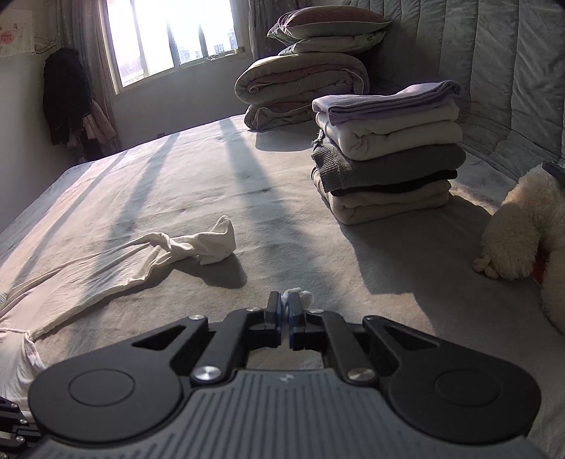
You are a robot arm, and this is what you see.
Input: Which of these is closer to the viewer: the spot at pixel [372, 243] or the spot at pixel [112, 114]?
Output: spot at pixel [372, 243]
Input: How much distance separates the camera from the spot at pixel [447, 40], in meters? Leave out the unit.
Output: 0.453
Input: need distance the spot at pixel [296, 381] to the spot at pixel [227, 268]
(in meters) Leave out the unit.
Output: 0.283
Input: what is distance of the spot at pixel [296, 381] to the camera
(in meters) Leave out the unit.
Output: 0.052
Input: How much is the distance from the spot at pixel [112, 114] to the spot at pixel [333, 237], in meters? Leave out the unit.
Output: 2.787
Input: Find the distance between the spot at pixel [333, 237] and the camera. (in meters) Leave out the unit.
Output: 0.340
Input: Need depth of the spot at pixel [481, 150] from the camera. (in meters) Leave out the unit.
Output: 0.408
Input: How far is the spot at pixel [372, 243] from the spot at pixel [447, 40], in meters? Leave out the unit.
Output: 0.644
